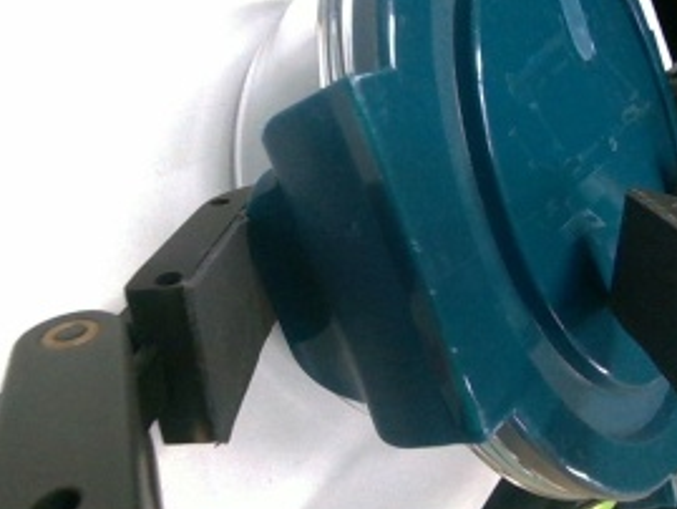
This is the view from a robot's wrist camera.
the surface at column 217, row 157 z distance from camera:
13.0cm
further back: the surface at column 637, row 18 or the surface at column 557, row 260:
The surface at column 637, row 18
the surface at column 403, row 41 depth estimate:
6.9cm
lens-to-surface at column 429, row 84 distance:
7.1cm
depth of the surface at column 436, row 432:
7.3cm
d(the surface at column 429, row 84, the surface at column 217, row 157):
7.1cm
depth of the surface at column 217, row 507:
11.6cm
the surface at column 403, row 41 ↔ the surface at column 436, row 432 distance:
5.1cm
